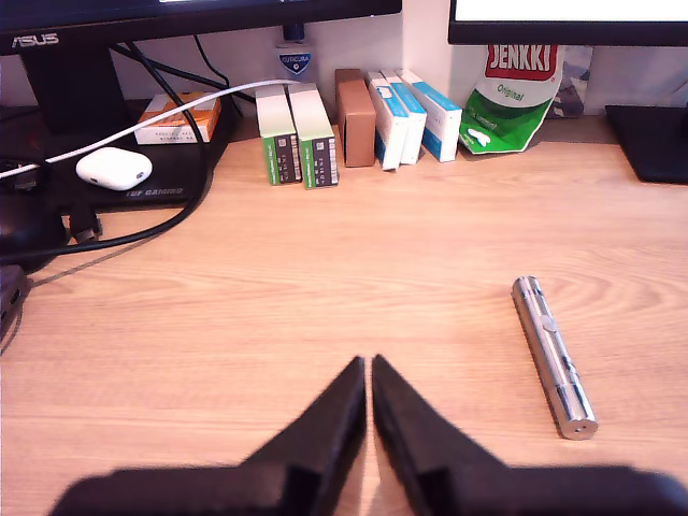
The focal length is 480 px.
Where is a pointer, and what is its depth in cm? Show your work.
Pixel: (553, 357)
Opposite edges: (535, 364), (567, 352)
Span in pixels = √((567 - 535)² + (364 - 352)²) = 34 px
Actual span ≈ 1.9 cm
Distance from the camera = focal length · actual span / span in pixels = 480 · 1.9 / 34 = 26.8 cm
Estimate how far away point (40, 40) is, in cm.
39.6
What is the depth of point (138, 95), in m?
0.588
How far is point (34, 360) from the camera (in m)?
0.296
